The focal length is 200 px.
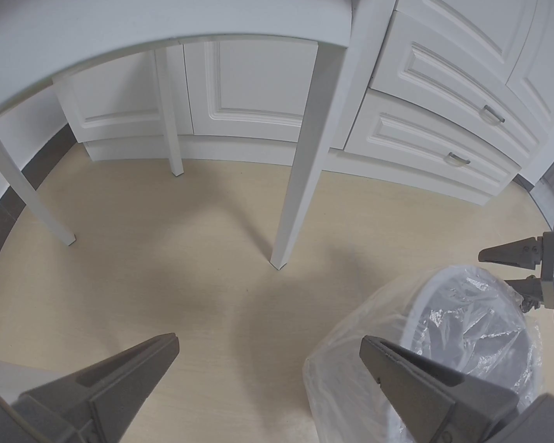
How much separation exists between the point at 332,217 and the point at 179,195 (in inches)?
14.93

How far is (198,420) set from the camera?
20.1 cm

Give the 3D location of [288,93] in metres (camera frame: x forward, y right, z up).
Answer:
(0.418, 0.029, 0.290)

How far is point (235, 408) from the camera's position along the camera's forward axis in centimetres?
22.3

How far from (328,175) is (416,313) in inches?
20.45

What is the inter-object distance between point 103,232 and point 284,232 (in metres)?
0.416

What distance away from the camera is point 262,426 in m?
0.210

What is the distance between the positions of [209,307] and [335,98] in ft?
1.121

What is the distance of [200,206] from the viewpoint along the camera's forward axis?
1.489ft

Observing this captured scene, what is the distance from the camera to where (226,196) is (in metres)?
0.483

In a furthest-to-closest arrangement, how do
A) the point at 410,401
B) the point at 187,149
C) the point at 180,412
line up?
1. the point at 187,149
2. the point at 180,412
3. the point at 410,401

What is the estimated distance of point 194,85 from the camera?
38.6 cm

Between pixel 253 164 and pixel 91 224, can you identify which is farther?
pixel 253 164

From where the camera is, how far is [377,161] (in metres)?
0.568

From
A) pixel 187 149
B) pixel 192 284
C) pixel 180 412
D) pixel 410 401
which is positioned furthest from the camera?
pixel 187 149

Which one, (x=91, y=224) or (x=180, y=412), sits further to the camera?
(x=91, y=224)

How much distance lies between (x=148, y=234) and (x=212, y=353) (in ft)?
0.926

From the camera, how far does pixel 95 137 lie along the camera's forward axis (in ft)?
1.444

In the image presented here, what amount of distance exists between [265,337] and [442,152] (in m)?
0.697

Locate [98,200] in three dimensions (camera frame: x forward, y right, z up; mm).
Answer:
(423, -472, 66)

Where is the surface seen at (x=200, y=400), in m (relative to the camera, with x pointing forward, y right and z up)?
(0.222, -0.115, -0.268)

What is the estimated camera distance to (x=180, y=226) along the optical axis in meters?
0.414

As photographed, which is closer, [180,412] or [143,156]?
[180,412]
